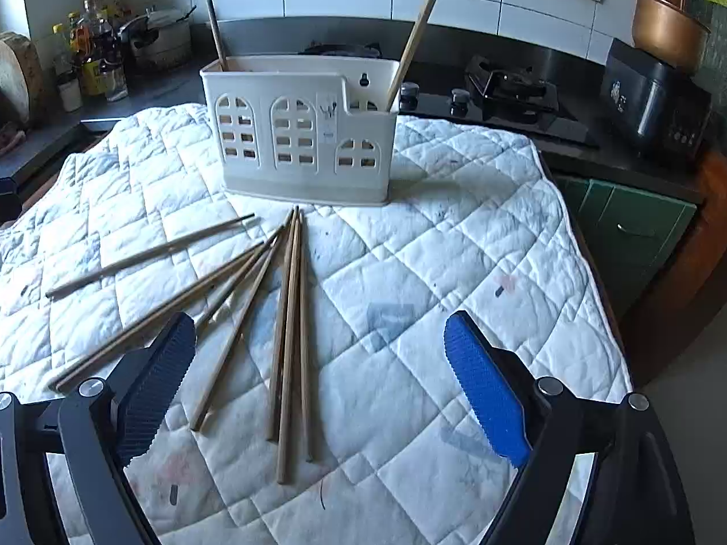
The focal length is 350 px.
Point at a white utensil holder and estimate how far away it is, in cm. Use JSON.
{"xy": [300, 127], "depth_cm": 32.9}
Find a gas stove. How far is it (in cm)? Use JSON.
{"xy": [498, 96], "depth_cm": 69.5}
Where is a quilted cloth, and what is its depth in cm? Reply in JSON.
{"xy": [403, 489], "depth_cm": 16.4}
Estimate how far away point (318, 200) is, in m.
0.38
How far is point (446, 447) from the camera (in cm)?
18.3
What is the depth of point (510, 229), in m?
0.34
